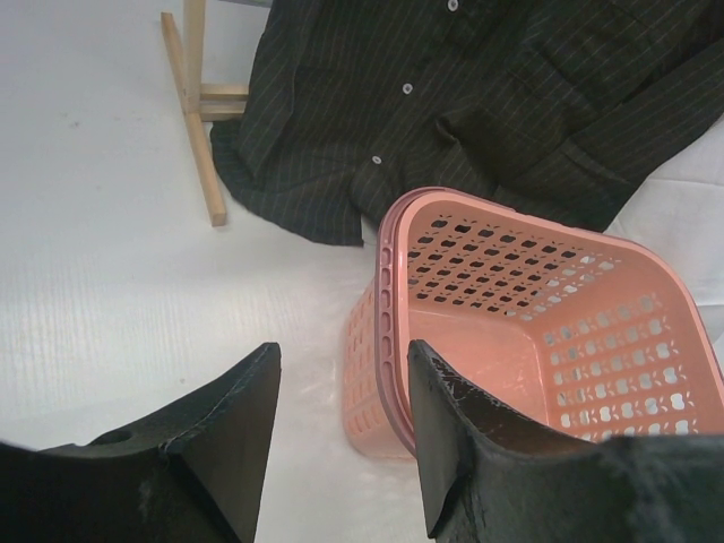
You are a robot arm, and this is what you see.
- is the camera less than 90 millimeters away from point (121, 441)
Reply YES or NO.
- YES
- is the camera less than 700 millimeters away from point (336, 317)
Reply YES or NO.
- YES
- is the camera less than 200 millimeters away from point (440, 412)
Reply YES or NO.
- YES
